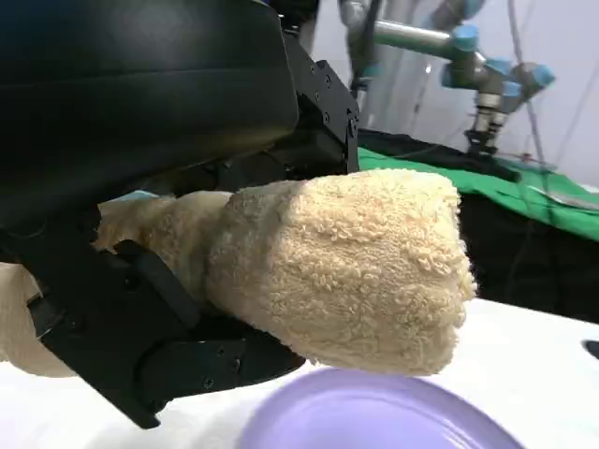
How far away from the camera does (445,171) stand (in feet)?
2.937

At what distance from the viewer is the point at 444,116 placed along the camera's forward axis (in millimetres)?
1879

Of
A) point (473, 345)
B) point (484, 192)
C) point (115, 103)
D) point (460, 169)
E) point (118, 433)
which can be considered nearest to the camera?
point (115, 103)

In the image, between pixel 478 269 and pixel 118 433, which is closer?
pixel 118 433

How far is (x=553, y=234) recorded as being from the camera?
75.6cm

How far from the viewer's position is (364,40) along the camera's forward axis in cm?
74.8

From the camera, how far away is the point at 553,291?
0.786m

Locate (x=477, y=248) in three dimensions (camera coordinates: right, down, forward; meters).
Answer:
(0.375, 0.049, 0.795)

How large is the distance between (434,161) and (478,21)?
1.072 metres

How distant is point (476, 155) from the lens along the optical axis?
47.68 inches

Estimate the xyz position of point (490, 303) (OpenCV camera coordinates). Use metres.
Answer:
(0.257, 0.107, 0.505)

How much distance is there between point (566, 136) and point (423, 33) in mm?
1123

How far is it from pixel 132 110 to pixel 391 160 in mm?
887

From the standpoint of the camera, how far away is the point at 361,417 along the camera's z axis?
27.1 centimetres

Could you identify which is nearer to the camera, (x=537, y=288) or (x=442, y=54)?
(x=537, y=288)

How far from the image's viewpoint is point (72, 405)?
0.247 metres

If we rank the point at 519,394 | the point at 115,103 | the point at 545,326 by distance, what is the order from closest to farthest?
the point at 115,103, the point at 519,394, the point at 545,326

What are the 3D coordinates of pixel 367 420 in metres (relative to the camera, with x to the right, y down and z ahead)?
(0.046, 0.144, 0.270)

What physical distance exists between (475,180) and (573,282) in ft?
0.976

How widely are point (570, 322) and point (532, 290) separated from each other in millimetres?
337

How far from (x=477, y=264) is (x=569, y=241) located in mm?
183

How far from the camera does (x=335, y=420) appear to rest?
26.5cm

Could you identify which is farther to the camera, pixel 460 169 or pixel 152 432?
pixel 460 169
